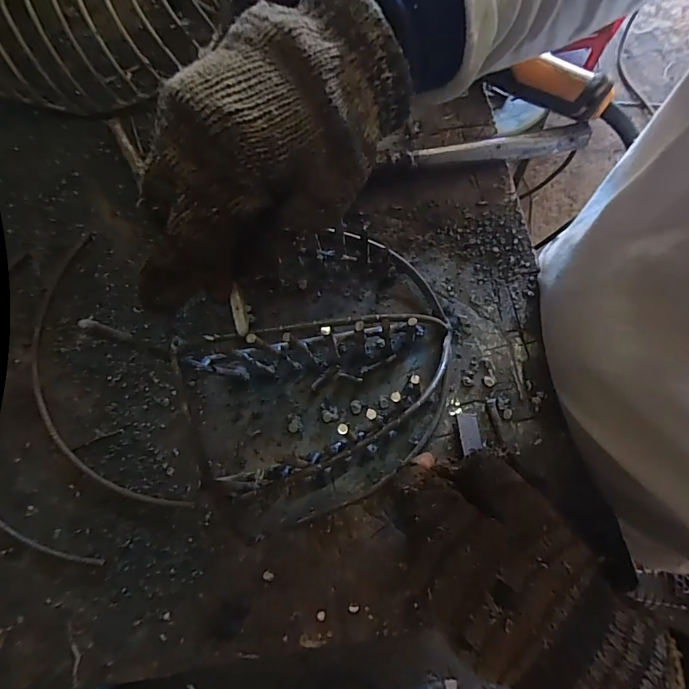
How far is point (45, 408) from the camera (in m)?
0.337
